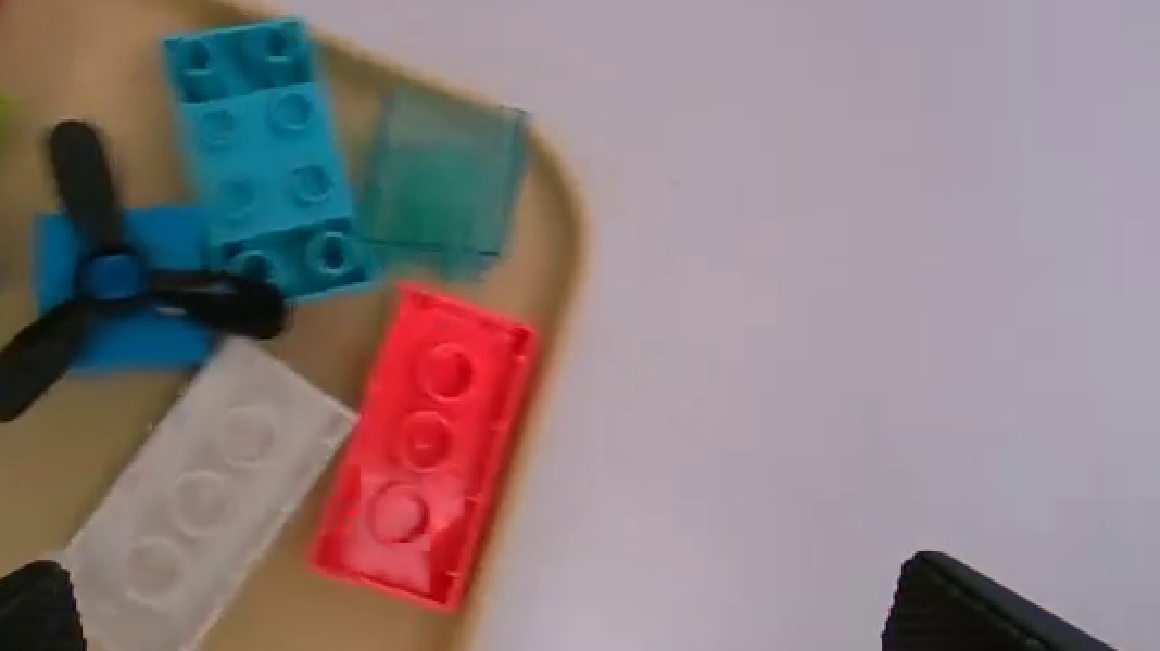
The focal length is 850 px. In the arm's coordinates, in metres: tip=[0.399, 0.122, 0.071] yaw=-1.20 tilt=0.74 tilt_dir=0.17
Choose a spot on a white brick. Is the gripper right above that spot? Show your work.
White brick: at (209, 511)
Spot straight below the gripper: (408, 571)
Offset right in the image ≈ -0.042 m
Offset up in the image ≈ 0.012 m
Image right, in the arm's axes = (cos(yaw), sin(yaw)) = (cos(-1.20), sin(-1.20)) = (0.362, -0.932)
Image up, in the arm's axes = (-sin(yaw), cos(yaw)) = (0.932, 0.362)
Move = offset right × image right + offset up × image up = -0.042 × (0.362, -0.932) + 0.012 × (0.932, 0.362) = (-0.004, 0.043) m
Target = tip + move = (0.399, 0.122) + (-0.004, 0.043) = (0.395, 0.165) m
Length of the move = √((-0.004)² + 0.043²) = 0.043 m
Lined up (within 0.02 m)? 0.043 ≥ 0.02, so no
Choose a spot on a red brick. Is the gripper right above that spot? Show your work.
Red brick: at (426, 441)
Spot straight below the gripper: (408, 571)
Offset right in the image ≈ 0.003 m
Offset up in the image ≈ 0.028 m
Image right, in the arm's axes = (cos(yaw), sin(yaw)) = (cos(-1.20), sin(-1.20)) = (0.362, -0.932)
Image up, in the arm's axes = (-sin(yaw), cos(yaw)) = (0.932, 0.362)
Move = offset right × image right + offset up × image up = 0.003 × (0.362, -0.932) + 0.028 × (0.932, 0.362) = (0.027, 0.007) m
Target = tip + move = (0.399, 0.122) + (0.027, 0.007) = (0.426, 0.129) m
Length of the move = √(0.027² + 0.007²) = 0.028 m
Lined up (within 0.02 m)? 0.028 ≥ 0.02, so no
